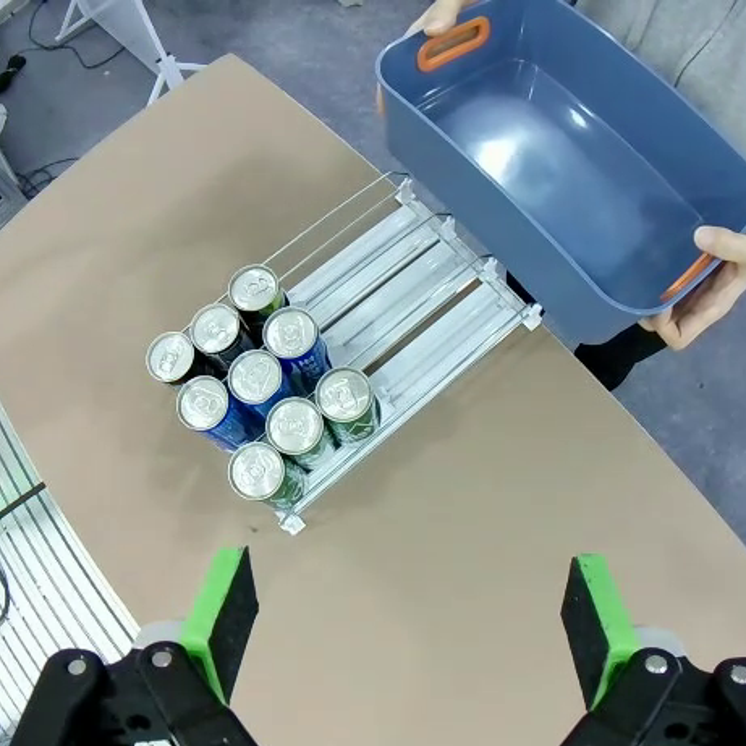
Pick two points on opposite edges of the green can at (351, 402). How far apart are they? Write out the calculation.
Actual size ≈ 4.9 cm
Edge pixels: (323, 416), (372, 392)
Size in pixels = √((372 - 323)² + (416 - 392)²) = 55 px
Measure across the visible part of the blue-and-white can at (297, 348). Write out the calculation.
Actual size ≈ 4.5 cm
Edge pixels: (282, 362), (318, 329)
Size in pixels = √((318 - 282)² + (362 - 329)²) = 49 px
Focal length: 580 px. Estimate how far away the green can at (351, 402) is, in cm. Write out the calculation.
Depth = focal length · actual size / size in pixels = 580 · 4.9 / 55 = 51.7 cm
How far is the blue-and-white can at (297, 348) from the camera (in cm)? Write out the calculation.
Depth = focal length · actual size / size in pixels = 580 · 4.5 / 49 = 53.3 cm
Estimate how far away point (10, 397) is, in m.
0.67
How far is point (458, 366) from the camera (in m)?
0.66
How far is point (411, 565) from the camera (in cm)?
61.8
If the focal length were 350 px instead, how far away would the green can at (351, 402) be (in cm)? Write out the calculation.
Depth = focal length · actual size / size in pixels = 350 · 4.9 / 55 = 31.2 cm
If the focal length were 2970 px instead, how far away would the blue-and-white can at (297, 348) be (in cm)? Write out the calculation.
Depth = focal length · actual size / size in pixels = 2970 · 4.5 / 49 = 272.8 cm
